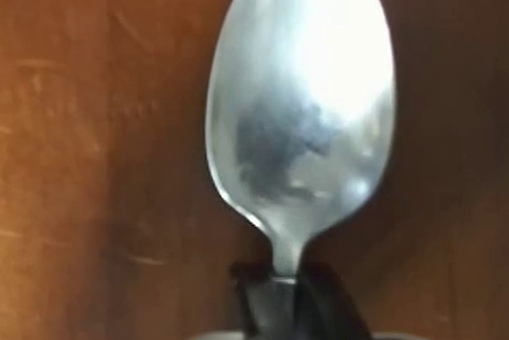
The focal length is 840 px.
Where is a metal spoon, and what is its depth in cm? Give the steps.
Position in the image: (297, 125)
Edges: (207, 102), (393, 120)
Apparent size = √((393 − 207)² + (120 − 102)²) = 187 px
Real size ≈ 3.3 cm
Distance from the camera = focal length × real size ÷ apparent size = 840 × 3.3 ÷ 187 = 14.8 cm
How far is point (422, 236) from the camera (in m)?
0.169
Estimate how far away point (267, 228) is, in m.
0.160
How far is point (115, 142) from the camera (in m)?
0.166
